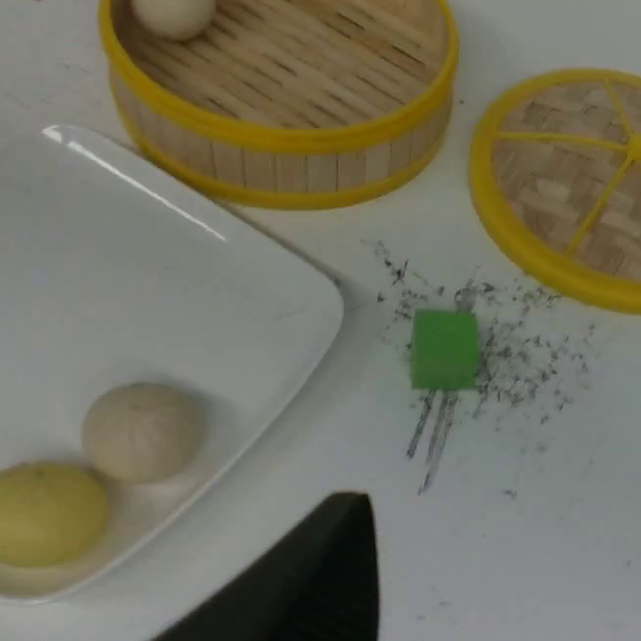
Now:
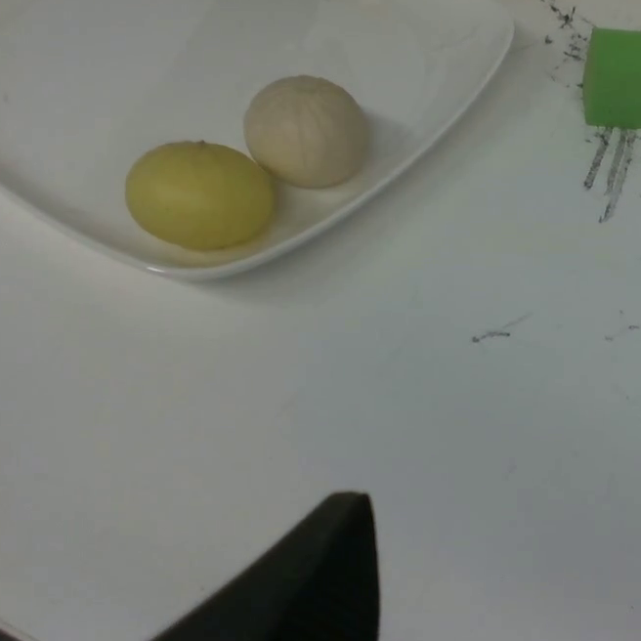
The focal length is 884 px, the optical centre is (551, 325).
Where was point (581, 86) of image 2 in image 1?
[409, 347]
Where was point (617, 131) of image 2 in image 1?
[439, 394]
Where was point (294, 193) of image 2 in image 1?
[130, 490]
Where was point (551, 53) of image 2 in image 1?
[383, 312]
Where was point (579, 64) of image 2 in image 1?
[409, 324]
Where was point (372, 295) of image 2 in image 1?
[202, 591]
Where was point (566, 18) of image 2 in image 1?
[398, 273]
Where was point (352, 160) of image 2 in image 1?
[186, 459]
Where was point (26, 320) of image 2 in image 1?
out of view
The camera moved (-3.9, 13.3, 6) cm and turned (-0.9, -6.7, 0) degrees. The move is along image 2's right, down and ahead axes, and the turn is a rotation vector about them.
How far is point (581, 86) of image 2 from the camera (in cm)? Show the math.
Same point in image 1: (409, 347)
Lens distortion: small
With the camera's turn undone = (409, 347) rotated by (0.9, 6.7, 0) degrees = (514, 333)
Shift in y = 333 - 86 = 247 px
Pixels from centre = 333 - 325 = 8 px
Depth = (focal length * move down - pixels from centre * move ahead) / shift = (884 * 13.3 - 8 * 6) / 247 = (11757.2 - 48) / 247 = 11709.2 / 247 = 47.4 cm
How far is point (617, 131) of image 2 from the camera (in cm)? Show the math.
Same point in image 1: (439, 394)
Lens distortion: small
With the camera's turn undone = (439, 394) rotated by (0.9, 6.7, 0) degrees = (543, 380)
Shift in y = 380 - 131 = 249 px
Pixels from centre = 380 - 325 = 55 px
Depth = (focal length * move down - pixels from centre * move ahead) / shift = (884 * 13.3 - 55 * 6) / 249 = (11757.2 - 330) / 249 = 11427.2 / 249 = 45.9 cm
